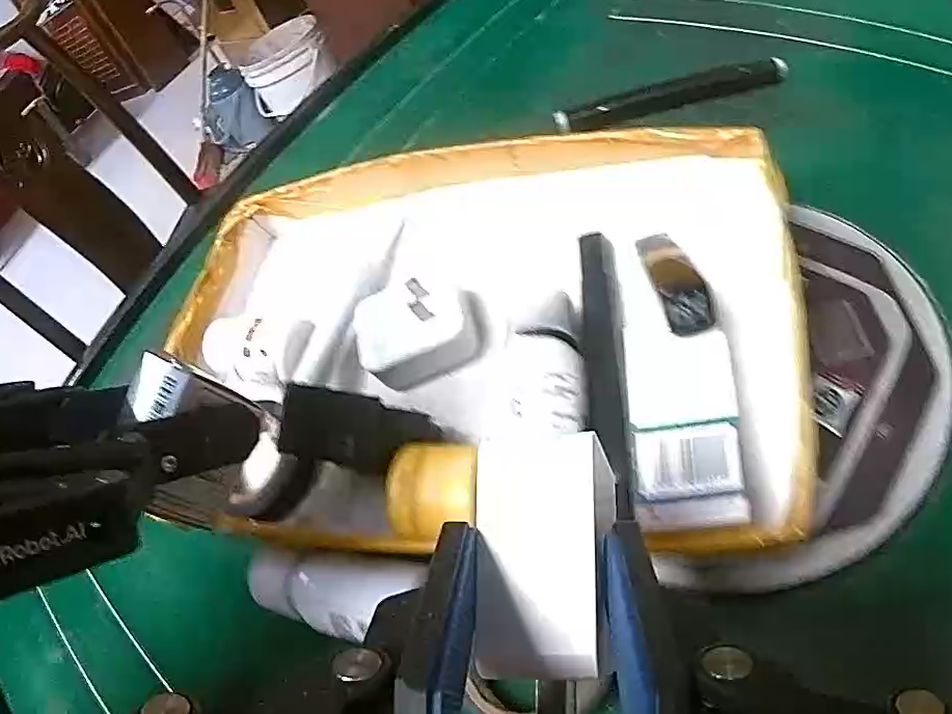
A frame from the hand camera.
Prompt: Is the white plug charger more than 5 in wide, edge to edge? Reply YES or NO.
Response: NO

Prompt: Of the round inset and the white plug charger, which is a longer way from the camera? Tell me briefly.
Response: The more distant is the white plug charger.

Prompt: Estimate the distance between the camera and the white bottle. Tell me briefly.
Response: I'd estimate 8.5 in.

Prompt: What's the as-the-crow-flies distance from the white bottle located at (x=325, y=594) to the white plug charger located at (x=418, y=331)? Tell me briefly.
Response: Around 4.6 in.

